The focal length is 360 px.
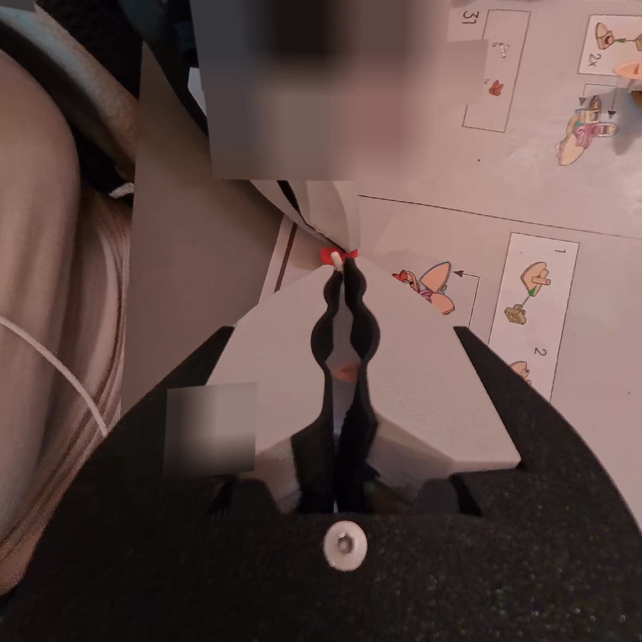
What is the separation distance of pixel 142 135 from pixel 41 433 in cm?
15.1

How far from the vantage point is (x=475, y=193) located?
141 millimetres

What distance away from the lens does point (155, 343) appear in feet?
0.593

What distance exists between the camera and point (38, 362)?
0.162 m

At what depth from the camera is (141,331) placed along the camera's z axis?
18.4 centimetres

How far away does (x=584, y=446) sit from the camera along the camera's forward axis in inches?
2.55

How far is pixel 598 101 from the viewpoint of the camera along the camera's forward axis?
12.9cm

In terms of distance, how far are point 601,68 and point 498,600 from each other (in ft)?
0.602

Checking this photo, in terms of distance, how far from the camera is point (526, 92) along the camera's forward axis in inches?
5.39

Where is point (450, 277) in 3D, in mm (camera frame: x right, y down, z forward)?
(53, -19, 142)

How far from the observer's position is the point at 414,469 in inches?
2.66

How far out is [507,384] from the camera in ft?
0.253

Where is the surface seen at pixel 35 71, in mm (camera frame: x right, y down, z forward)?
(-139, -124, 180)

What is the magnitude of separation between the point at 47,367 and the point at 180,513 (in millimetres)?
143

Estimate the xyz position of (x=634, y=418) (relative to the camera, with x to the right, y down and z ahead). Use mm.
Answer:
(110, 33, 121)

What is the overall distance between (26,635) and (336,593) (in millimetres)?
38
